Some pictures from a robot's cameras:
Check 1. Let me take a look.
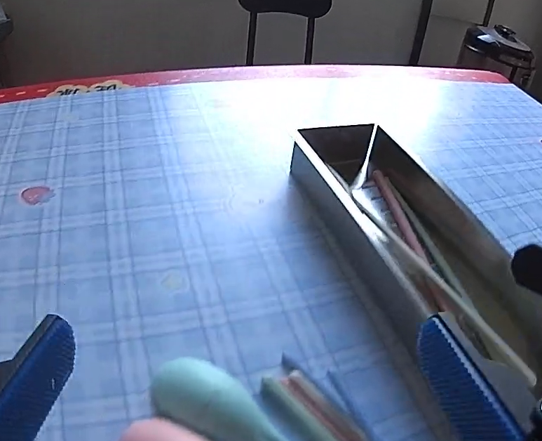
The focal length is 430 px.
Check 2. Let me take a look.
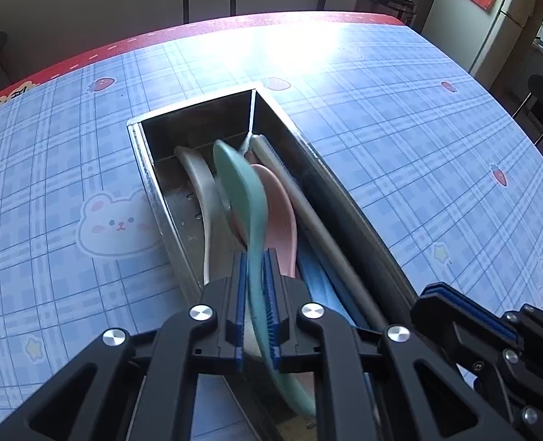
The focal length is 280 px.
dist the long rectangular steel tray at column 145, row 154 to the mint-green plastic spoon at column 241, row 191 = 6 cm
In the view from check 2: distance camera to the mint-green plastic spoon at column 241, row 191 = 13 cm
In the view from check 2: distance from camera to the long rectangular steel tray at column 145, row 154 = 14 cm
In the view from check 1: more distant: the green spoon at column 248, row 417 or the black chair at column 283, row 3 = The black chair
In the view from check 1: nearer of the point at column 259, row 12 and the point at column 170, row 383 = The point at column 170, row 383
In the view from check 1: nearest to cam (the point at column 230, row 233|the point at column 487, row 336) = The point at column 487, row 336
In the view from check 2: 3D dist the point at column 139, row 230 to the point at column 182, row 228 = 3 cm
